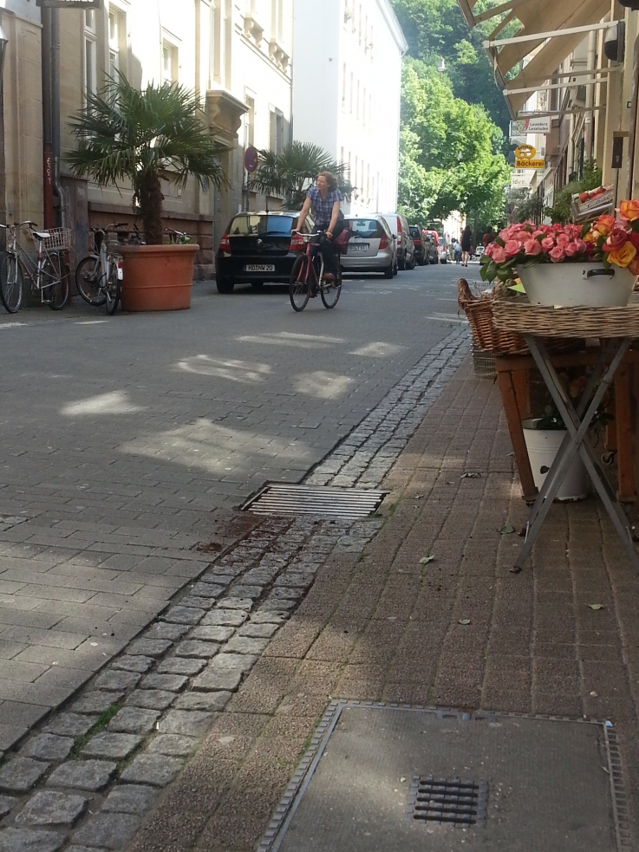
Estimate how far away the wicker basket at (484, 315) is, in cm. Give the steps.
Edge pixels: (458, 280), (519, 354)
Actual span ≈ 36.9 cm
Span in the image = √((519 − 458)² + (354 − 280)²) = 96 px
Focal length ≈ 1260 px
Depth = focal length × actual span ÷ span in the image = 1260 × 36.9 ÷ 96 = 484.3 cm
